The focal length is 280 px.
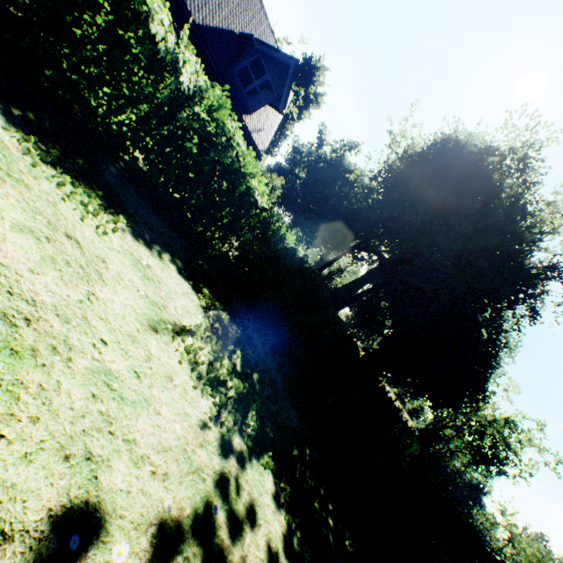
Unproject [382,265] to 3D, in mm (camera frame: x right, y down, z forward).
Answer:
(14391, -2325, 40219)

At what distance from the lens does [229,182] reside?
21.0 feet

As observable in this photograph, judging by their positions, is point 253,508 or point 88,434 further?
point 253,508

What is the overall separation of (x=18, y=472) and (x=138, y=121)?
5.38m

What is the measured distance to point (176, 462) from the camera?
2.59 metres

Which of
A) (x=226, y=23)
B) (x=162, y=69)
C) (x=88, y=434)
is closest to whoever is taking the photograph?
(x=88, y=434)

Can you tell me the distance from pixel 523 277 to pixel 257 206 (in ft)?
87.9

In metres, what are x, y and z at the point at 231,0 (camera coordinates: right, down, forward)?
(-2.35, -13.28, 13.30)

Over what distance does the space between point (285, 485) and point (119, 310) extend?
11.5ft

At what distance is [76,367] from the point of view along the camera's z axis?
2199mm

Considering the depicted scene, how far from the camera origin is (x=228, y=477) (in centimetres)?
317

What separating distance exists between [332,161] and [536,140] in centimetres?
3391

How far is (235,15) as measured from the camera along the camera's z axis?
1354 cm

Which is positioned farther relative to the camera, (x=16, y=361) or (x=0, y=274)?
(x=0, y=274)

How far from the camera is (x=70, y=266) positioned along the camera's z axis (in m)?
2.75

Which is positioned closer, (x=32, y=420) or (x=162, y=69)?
(x=32, y=420)

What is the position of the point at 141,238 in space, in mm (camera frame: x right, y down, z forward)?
(-2253, -685, 4520)

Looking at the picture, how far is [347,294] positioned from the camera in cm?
4059

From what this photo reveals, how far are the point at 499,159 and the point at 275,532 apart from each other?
3691cm

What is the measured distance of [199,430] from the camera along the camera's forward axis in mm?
3156

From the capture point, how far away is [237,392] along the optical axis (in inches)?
178

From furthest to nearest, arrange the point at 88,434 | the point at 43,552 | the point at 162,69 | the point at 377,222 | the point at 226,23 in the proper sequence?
the point at 377,222 → the point at 226,23 → the point at 162,69 → the point at 88,434 → the point at 43,552

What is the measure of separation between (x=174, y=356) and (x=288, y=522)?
2.71 meters
